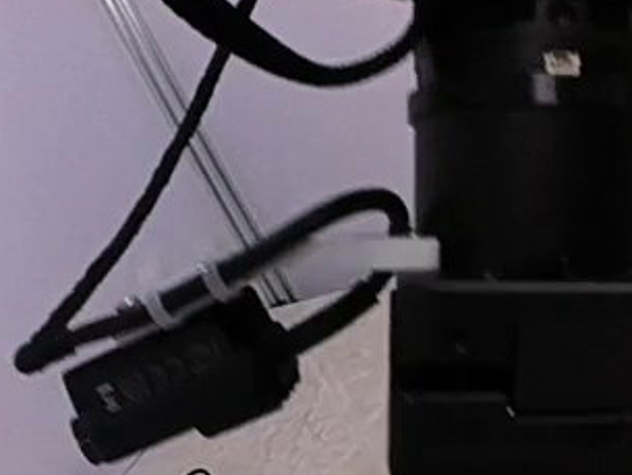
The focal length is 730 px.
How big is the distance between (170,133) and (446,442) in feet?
3.227

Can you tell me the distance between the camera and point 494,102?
0.451 ft

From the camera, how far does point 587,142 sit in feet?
0.438

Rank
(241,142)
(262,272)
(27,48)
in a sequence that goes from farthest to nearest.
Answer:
1. (241,142)
2. (27,48)
3. (262,272)

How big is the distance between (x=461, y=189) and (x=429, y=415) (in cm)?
4.8

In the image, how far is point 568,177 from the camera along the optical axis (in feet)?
0.439

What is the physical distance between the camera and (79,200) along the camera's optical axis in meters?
0.887

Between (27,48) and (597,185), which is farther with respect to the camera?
(27,48)

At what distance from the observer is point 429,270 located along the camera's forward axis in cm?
14.5

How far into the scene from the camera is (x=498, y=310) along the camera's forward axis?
0.116 meters

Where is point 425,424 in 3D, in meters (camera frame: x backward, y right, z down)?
(-0.117, 0.018, 0.031)

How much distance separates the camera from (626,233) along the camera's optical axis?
13.7 cm

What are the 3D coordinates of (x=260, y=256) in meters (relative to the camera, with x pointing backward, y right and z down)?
(-0.142, -0.011, 0.004)

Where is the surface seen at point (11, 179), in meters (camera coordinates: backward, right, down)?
(-0.811, -0.358, -0.072)

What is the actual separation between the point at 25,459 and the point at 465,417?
28.81 inches

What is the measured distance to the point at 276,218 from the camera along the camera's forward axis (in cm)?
109.1

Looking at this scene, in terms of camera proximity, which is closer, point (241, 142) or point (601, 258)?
point (601, 258)

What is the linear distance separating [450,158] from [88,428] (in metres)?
0.099

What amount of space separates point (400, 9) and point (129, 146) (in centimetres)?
40.6

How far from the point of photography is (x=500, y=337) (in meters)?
0.116

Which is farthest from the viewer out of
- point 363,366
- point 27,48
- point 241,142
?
point 241,142

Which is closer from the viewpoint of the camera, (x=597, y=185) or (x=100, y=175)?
(x=597, y=185)
